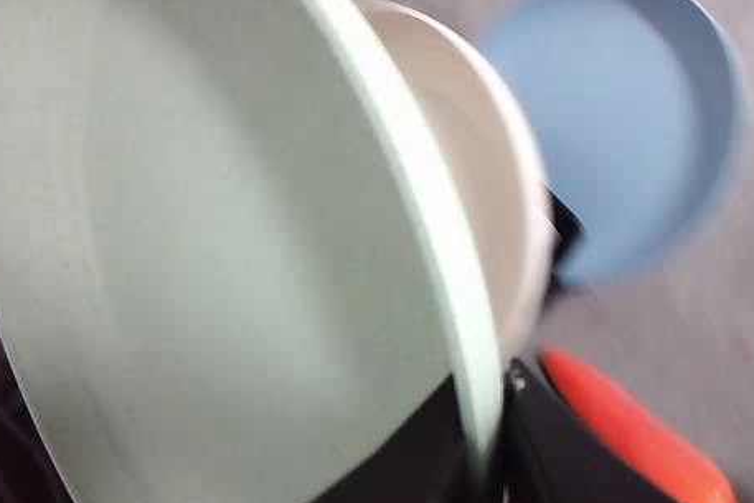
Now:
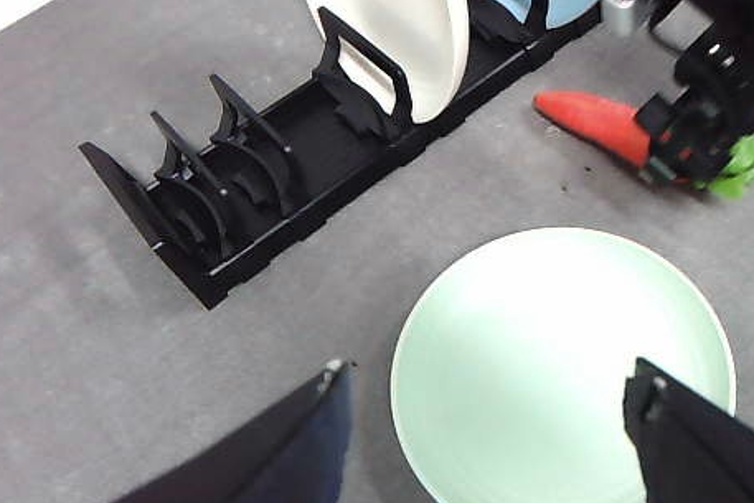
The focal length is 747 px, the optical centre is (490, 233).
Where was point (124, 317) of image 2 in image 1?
out of view
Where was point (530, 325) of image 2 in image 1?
out of view
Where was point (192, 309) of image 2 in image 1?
out of view
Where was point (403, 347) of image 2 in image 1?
out of view
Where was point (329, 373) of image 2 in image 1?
on the gripper
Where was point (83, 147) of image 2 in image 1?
out of view
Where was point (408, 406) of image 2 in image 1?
out of view
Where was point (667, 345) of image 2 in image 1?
out of view
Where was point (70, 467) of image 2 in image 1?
out of view
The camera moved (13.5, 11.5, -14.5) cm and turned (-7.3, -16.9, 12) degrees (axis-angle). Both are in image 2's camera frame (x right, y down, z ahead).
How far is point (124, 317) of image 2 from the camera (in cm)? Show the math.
In image 1: out of view, so can't triangulate
Estimated depth ≈ 52.7 cm
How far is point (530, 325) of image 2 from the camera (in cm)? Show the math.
In image 1: out of view, so can't triangulate
Estimated depth ≈ 48.5 cm
